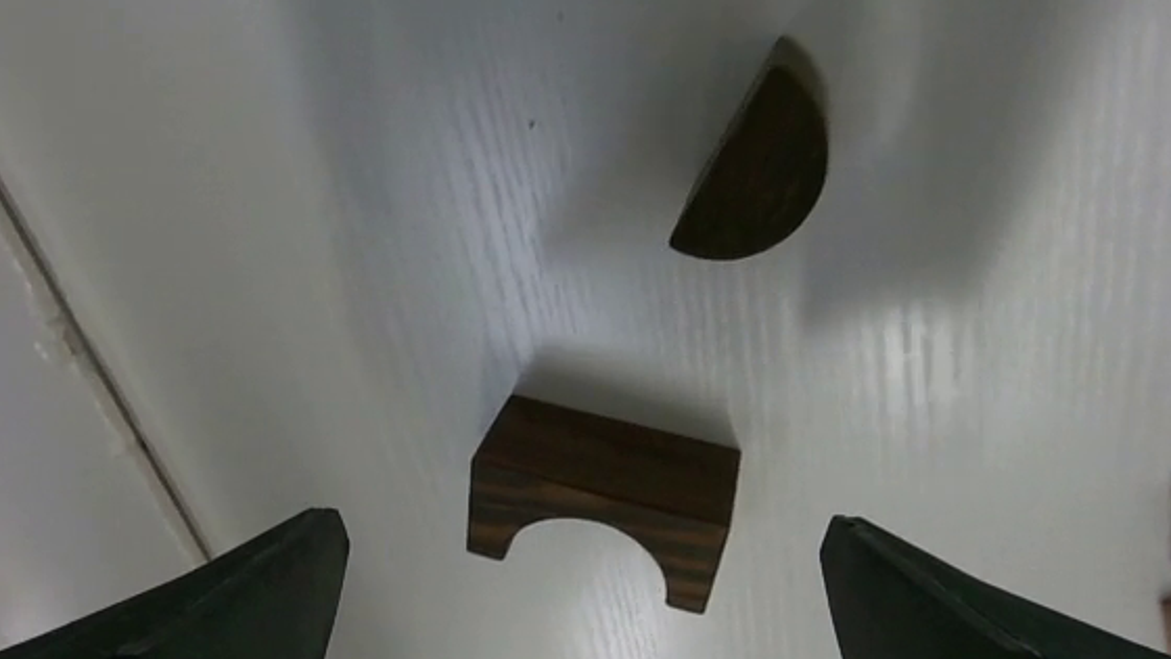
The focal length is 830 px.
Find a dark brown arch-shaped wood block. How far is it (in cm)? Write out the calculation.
Location: (550, 463)
Opposite edges: (472, 471), (726, 533)
Size in pixels = √((726 − 472)² + (533 − 471)²) = 261 px
True size ≈ 5.8 cm
Depth = focal length × true size ÷ size in pixels = 830 × 5.8 ÷ 261 = 18.4 cm
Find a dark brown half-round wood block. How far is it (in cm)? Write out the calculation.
Location: (760, 183)
Opposite edges: (721, 138), (819, 194)
Size in pixels = √((819 − 721)² + (194 − 138)²) = 113 px
True size ≈ 1.9 cm
Depth = focal length × true size ÷ size in pixels = 830 × 1.9 ÷ 113 = 14.0 cm
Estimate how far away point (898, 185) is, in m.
0.158
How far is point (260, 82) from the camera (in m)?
0.178
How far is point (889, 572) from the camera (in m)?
0.116
